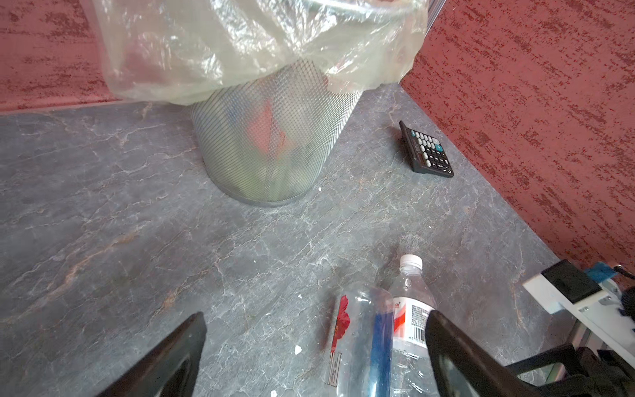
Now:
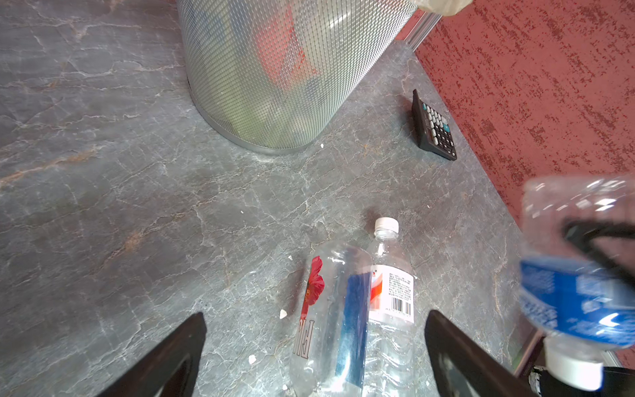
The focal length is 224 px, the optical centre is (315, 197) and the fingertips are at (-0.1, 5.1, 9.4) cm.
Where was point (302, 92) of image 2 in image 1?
[289, 157]
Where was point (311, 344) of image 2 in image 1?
[339, 374]
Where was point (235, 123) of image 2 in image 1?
[242, 188]
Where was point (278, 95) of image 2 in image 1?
[271, 163]
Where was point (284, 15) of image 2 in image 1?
[262, 114]
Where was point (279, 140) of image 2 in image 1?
[280, 194]
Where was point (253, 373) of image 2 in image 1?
out of view
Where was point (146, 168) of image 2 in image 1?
[176, 237]
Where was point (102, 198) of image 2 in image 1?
[144, 268]
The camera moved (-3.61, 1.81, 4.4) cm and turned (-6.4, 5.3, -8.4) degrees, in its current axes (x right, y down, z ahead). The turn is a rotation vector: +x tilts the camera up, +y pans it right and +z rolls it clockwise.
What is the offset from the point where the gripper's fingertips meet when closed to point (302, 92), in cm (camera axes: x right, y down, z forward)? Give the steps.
Same point in image 1: (289, 157)
Lens distortion: small, but non-square pixels can throw off triangulation
Depth by eye ≈ 22.3 cm
Right of the camera ≈ -1.3 cm
Down from the camera ≈ -9.8 cm
Offset = (right, down, depth) − fingertips = (-1.3, -9.8, 22.3) − (-0.1, 5.1, 9.4) = (-1.2, -14.9, 12.9) cm
Between the fingers? no
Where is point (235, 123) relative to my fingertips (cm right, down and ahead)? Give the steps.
Same point in image 1: (242, 188)
Lens distortion: small, but non-square pixels can throw off triangulation
Depth by eye ≈ 27.4 cm
Right of the camera ≈ -9.7 cm
Down from the camera ≈ -8.4 cm
Offset = (right, down, depth) − fingertips = (-9.7, -8.4, 27.4) − (-0.1, 5.1, 9.4) = (-9.6, -13.5, 18.0) cm
Between the fingers? no
